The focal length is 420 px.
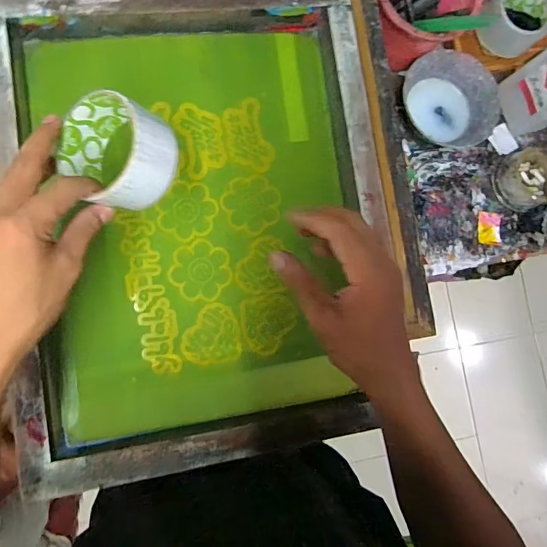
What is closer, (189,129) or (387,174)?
(189,129)

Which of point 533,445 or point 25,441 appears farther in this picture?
point 533,445

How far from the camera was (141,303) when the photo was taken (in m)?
0.47

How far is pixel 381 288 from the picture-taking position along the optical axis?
303mm

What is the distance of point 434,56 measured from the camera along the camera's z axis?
672 millimetres

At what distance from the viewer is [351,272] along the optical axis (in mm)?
308

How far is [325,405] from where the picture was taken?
45.5cm

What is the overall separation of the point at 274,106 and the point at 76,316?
0.33m

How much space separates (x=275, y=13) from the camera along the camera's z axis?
0.48 metres

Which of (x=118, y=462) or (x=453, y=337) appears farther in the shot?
(x=453, y=337)

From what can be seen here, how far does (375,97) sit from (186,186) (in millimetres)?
265

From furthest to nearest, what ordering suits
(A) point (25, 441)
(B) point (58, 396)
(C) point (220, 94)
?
1. (C) point (220, 94)
2. (B) point (58, 396)
3. (A) point (25, 441)

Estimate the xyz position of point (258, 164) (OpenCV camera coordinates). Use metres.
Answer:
(-0.020, -0.131, 0.501)

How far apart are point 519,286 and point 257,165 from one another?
1412mm

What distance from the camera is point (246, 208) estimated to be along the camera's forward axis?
1.615 feet

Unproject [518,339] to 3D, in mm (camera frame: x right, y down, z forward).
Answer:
(888, 239, 1612)

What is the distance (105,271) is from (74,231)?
0.553ft

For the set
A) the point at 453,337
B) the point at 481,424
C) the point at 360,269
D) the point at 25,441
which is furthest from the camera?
the point at 481,424

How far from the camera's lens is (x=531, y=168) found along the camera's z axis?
740 mm

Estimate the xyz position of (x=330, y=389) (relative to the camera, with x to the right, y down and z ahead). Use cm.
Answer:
(5.9, 12.0, 45.3)

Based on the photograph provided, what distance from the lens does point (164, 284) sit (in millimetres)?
473

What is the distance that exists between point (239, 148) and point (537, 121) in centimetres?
51.2

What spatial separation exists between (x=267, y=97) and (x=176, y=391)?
36.0 cm
